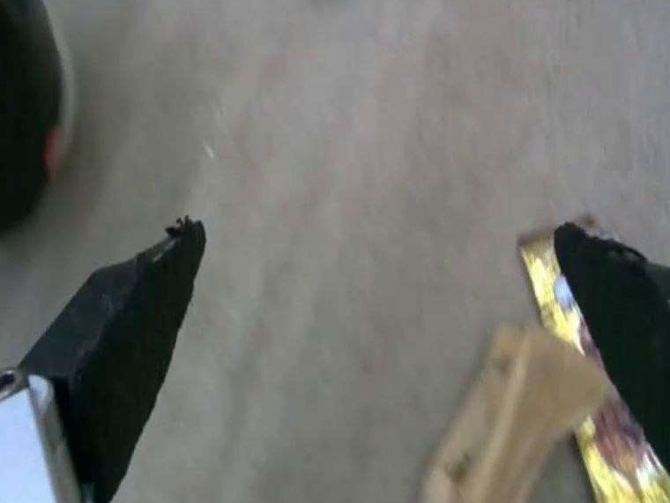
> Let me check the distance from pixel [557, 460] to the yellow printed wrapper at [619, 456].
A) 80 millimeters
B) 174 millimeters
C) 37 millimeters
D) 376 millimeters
C
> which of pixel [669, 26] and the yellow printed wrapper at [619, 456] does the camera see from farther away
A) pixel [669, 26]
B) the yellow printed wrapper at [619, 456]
A
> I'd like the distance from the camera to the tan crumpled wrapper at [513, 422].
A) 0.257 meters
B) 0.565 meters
A
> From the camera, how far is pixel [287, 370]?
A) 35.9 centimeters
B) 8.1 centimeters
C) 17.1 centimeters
A
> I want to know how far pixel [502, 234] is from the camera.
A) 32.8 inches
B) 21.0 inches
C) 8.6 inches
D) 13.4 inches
D
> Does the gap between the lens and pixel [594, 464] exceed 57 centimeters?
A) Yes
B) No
B
